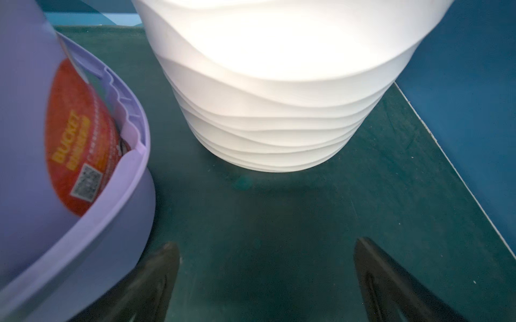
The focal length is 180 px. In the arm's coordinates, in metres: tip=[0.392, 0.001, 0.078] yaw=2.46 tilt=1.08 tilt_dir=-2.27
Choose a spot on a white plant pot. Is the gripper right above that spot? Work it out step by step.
White plant pot: pixel (279, 112)
Going straight down, the gripper lands at: (260, 271)
Gap right in the image: about 0.007 m
Gap up in the image: about 0.074 m
Image right, in the arm's axes = (cos(yaw), sin(yaw)) = (cos(2.46), sin(2.46)) = (-0.777, 0.630)
Image up, in the arm's axes = (-sin(yaw), cos(yaw)) = (-0.630, -0.777)
Move = gap right * image right + gap up * image up = 0.007 * (-0.777, 0.630) + 0.074 * (-0.630, -0.777) = (-0.052, -0.053) m
New position = tip + move = (0.392, 0.001) + (-0.052, -0.053) = (0.340, -0.052) m
Distance to move = sqrt((-0.052)^2 + (-0.053)^2) = 0.074 m
Lined up (within 0.02 m)? 0.074 >= 0.02, so no
